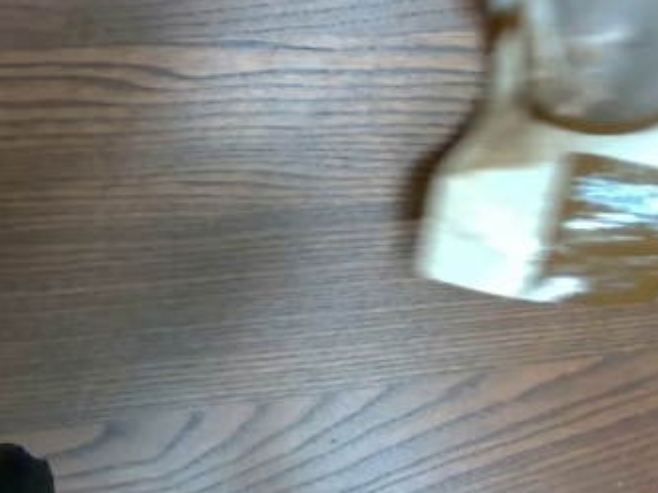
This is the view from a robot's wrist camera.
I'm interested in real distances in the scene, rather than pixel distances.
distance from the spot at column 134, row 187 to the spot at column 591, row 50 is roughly 21.1 centimeters
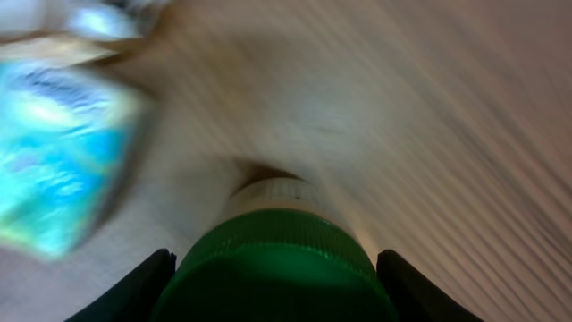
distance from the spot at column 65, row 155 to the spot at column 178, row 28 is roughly 7.4 centimeters
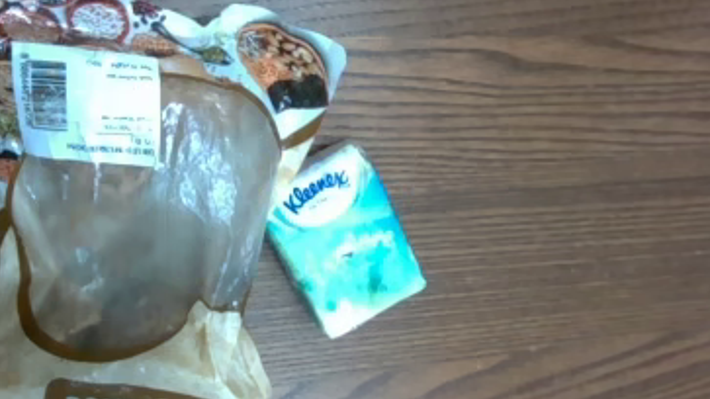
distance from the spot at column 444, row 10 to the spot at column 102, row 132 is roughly 17.1 centimeters
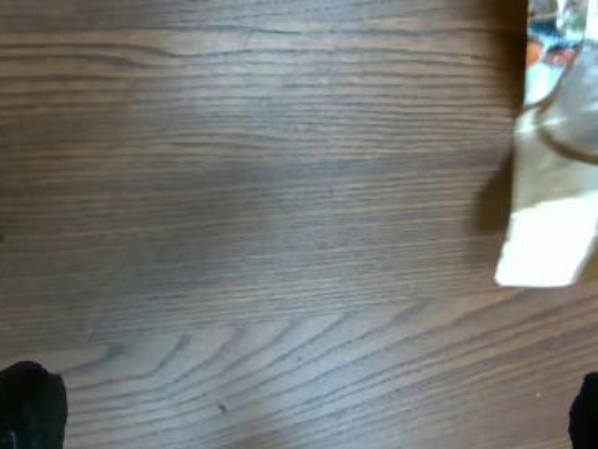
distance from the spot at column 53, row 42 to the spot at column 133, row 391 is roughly 19.1 centimeters
